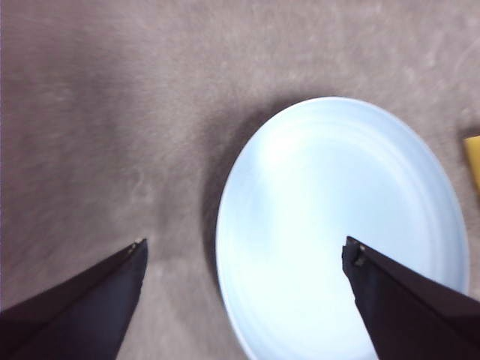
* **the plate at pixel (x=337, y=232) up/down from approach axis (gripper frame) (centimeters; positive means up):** -5.2
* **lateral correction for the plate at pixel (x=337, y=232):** right
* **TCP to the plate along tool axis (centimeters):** 10.7
